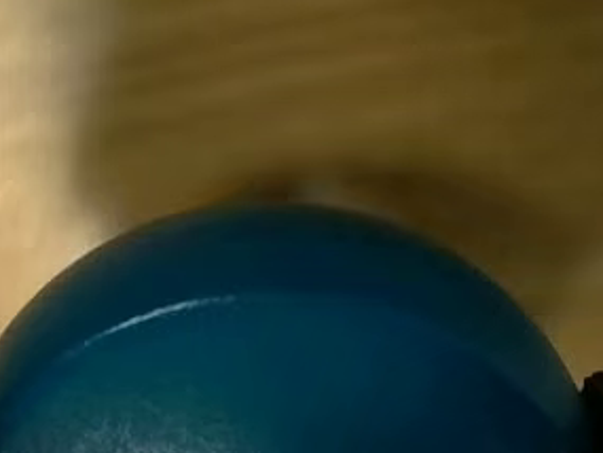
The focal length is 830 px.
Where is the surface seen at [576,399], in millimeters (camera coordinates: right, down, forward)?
(26, 16, 83)

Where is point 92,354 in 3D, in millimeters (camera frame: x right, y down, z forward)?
(-19, 11, 74)

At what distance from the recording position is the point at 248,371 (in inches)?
2.92

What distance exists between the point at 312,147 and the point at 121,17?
0.030 metres

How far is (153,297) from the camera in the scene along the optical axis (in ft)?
0.242

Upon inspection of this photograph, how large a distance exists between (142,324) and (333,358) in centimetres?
1.7

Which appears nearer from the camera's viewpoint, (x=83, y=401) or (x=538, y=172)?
(x=83, y=401)

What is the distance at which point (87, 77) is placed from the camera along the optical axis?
105 millimetres

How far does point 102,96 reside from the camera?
4.20 inches

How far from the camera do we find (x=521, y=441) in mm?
77

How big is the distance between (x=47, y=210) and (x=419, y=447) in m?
0.064

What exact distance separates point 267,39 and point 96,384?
4.9cm

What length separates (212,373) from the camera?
2.92 inches

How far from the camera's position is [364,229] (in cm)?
8.2

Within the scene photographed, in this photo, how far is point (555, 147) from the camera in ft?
0.362

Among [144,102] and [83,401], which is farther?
[144,102]
